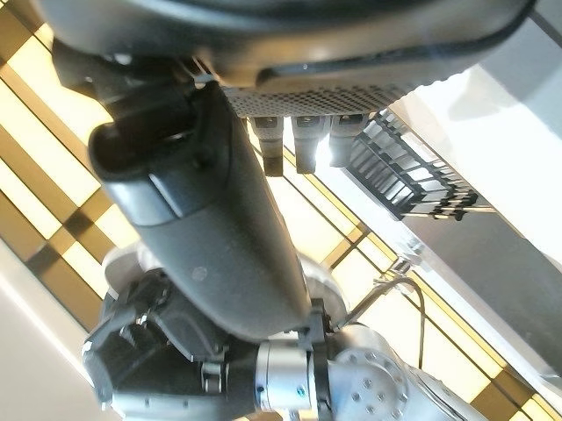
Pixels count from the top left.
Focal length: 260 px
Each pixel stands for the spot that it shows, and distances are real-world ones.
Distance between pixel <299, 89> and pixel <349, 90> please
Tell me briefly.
Measured in 3D, the distance from pixel <299, 89> to pixel <349, 90> is 1.7cm.

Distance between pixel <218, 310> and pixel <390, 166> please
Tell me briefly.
Measured in 3D, the distance from pixel <218, 310> to pixel <390, 166> is 49.8cm.

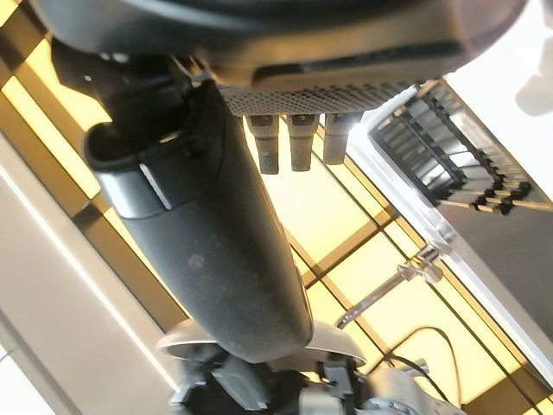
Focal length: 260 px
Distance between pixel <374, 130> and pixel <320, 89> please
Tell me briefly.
Measured in 3D, the distance from pixel <374, 130> to pixel <320, 89> is 50.0cm.

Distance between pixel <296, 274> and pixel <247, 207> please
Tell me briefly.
Measured in 3D, the distance from pixel <296, 274> to pixel <247, 207> is 3.2cm.

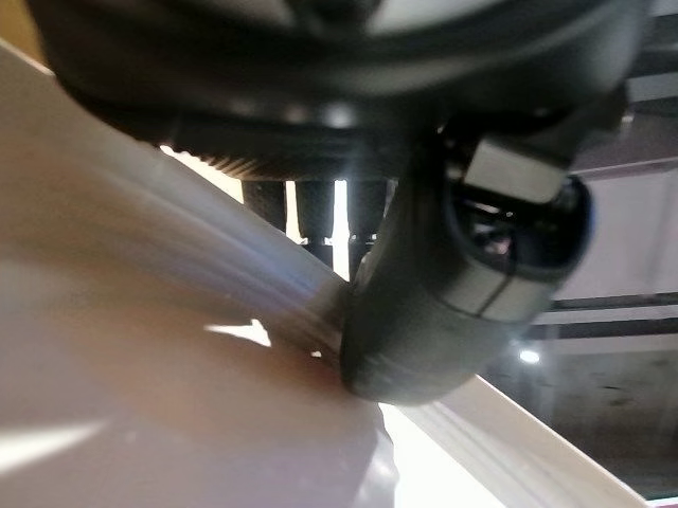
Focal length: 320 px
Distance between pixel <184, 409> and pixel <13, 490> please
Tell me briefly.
Measured in 3D, the distance from pixel <184, 409> to pixel <13, 490> is 3.7cm.

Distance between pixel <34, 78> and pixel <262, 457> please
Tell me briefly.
Measured in 3D, the distance from pixel <34, 78> to pixel <262, 457> is 11.6cm.

